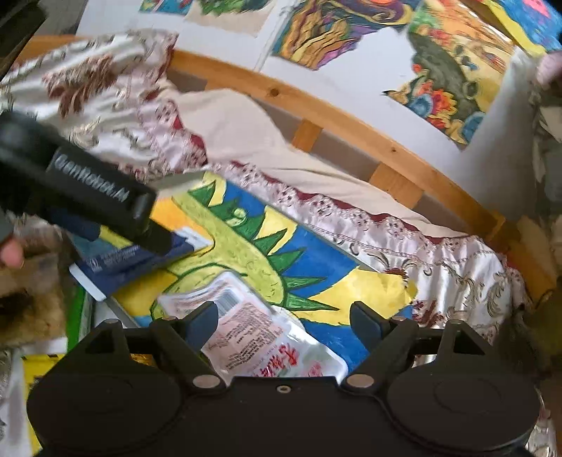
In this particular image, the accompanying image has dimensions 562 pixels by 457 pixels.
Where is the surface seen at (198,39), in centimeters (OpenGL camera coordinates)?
(-23.8, 56.2, -53.4)

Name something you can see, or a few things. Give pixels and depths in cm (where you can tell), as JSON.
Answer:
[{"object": "blue packet", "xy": [129, 264], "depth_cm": 19.8}, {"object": "board", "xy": [316, 270], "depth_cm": 33.5}, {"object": "yellow packet", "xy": [38, 362]}]

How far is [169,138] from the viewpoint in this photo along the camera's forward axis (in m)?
0.391

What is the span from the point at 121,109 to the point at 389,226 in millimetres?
546

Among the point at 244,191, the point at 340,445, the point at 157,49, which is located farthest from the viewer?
the point at 157,49

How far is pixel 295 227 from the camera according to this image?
0.364m

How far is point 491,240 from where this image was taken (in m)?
0.470

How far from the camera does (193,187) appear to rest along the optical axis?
1.257 ft

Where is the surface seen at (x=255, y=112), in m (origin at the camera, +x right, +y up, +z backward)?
(-0.061, 0.274, -0.504)

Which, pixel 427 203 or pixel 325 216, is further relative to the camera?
pixel 427 203

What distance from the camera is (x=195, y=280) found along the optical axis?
25.4 cm

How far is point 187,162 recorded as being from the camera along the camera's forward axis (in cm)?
41.3

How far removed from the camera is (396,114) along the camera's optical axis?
508mm

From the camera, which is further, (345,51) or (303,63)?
(303,63)

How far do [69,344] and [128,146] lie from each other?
331 millimetres

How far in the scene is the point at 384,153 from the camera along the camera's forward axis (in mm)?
501

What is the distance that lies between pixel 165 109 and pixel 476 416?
1.772 ft

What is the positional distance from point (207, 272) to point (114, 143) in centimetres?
26.5
